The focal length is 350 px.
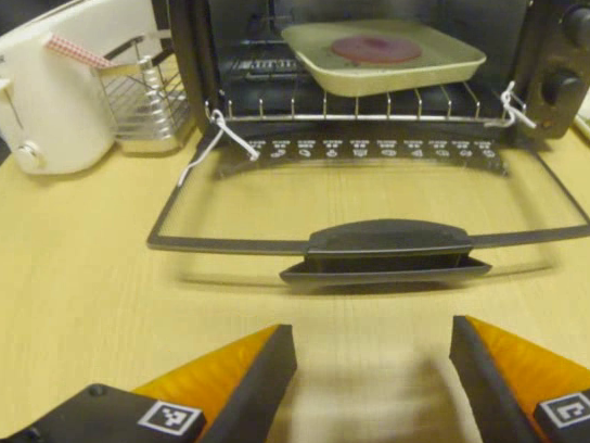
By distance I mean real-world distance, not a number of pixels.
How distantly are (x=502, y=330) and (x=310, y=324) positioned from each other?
10.3cm

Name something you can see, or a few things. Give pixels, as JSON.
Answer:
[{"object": "oven", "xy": [382, 39]}]

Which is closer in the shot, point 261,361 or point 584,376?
point 584,376

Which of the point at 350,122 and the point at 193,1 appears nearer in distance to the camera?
the point at 193,1

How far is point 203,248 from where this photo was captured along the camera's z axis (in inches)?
7.46

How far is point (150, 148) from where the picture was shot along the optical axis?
0.320 m

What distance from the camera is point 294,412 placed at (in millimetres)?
153

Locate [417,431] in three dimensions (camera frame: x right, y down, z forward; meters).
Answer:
(0.051, 0.121, 0.135)

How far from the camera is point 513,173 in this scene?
9.49 inches

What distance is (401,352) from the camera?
16.8cm

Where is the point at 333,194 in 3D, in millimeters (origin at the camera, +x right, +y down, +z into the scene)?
(28, -22, 257)

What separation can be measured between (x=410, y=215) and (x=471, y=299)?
8.0 cm

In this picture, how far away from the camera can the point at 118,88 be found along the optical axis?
0.273 m

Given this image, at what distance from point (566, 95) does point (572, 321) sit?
19.3 centimetres

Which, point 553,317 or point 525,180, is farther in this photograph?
point 525,180

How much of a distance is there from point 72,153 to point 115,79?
9.6 centimetres

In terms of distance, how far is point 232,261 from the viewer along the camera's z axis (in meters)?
0.226

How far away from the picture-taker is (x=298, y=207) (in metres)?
0.250
